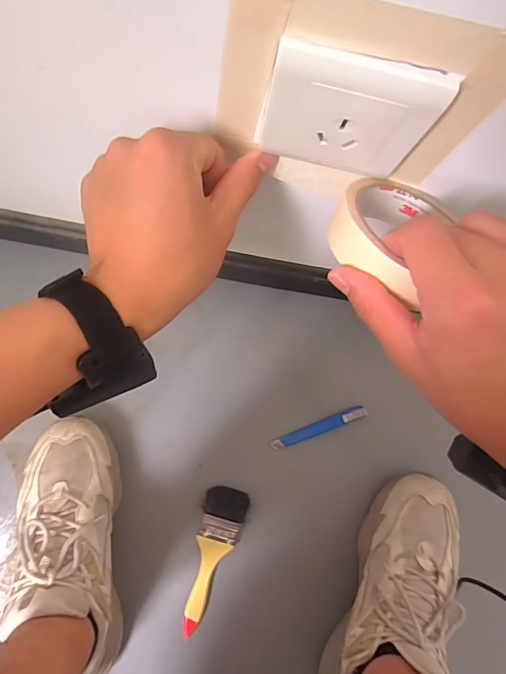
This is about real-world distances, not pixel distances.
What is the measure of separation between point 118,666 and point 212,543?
0.576 feet

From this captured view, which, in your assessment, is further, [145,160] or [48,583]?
[48,583]

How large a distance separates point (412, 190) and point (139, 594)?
20.75 inches

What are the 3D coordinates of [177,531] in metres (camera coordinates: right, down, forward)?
(-0.093, 0.241, 0.519)

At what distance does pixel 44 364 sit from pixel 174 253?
9.0cm

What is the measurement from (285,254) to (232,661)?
492 millimetres

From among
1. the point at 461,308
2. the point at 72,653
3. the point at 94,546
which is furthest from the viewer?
the point at 94,546

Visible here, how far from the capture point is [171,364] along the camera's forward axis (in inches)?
21.59

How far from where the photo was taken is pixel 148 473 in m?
0.53

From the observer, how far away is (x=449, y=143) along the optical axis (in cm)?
24.1

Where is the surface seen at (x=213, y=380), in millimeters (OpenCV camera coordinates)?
(-52, 56, 542)

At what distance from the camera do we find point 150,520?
20.55 inches

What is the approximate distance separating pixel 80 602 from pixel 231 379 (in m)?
0.28

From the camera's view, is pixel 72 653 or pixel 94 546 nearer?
pixel 72 653

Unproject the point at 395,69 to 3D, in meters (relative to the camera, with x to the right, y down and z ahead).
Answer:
(0.067, -0.125, 0.196)

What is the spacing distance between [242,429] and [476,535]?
0.32 metres

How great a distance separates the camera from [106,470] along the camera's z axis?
48.1 centimetres

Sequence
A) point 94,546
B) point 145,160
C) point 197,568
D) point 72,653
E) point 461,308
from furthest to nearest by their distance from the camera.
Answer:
1. point 197,568
2. point 94,546
3. point 72,653
4. point 145,160
5. point 461,308

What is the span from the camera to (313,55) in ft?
0.63

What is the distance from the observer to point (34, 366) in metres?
0.20

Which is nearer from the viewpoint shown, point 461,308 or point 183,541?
point 461,308

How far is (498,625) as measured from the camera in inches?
17.47

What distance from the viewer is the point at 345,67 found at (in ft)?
0.64
